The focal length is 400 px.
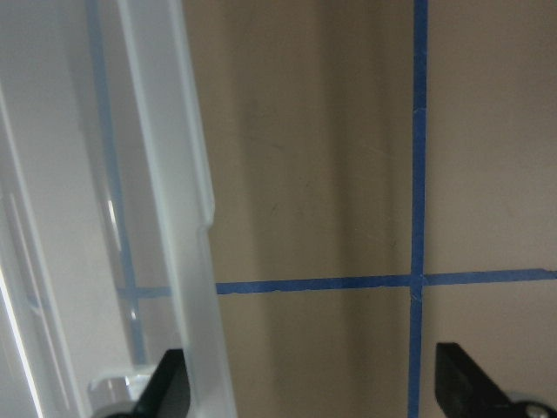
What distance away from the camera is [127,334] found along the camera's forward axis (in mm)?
343

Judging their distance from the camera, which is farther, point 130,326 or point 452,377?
point 130,326

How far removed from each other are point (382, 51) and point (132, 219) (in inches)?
9.01

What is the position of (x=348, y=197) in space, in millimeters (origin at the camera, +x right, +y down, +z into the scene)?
(54, -9, 318)

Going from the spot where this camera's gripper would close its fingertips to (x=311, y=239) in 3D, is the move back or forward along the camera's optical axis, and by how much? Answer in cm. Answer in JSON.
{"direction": "forward", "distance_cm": 16.5}

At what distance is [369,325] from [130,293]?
0.201m

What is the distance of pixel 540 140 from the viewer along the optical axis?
30.6 centimetres

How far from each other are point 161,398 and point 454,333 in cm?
29.6

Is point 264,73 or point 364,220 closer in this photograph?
point 264,73

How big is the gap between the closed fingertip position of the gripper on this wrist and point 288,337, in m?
0.191

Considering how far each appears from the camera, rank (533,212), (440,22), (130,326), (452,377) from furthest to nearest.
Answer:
(130,326)
(533,212)
(440,22)
(452,377)

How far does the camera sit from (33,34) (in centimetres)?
29.3

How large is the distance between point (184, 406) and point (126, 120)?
0.757ft

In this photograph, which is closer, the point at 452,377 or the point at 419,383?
the point at 452,377

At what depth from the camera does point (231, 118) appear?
30.6cm

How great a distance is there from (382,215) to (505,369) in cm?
17.8

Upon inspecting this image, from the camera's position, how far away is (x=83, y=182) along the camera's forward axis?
1.036 ft

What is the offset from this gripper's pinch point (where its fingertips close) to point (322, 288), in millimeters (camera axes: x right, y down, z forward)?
(23, 8, 174)

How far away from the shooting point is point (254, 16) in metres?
0.290

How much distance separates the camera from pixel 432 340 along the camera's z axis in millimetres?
343

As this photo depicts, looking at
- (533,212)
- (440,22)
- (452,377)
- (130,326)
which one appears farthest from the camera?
(130,326)

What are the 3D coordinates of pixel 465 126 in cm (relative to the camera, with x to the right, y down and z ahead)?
(13.9, -6.2, 30.5)

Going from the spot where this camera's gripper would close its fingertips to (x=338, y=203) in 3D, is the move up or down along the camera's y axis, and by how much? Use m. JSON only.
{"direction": "up", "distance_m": 0.062}

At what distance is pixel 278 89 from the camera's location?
30.1 cm

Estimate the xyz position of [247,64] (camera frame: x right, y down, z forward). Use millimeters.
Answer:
(-24, -106, 297)

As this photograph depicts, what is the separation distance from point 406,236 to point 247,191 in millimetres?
131

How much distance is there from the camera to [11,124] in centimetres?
30.6
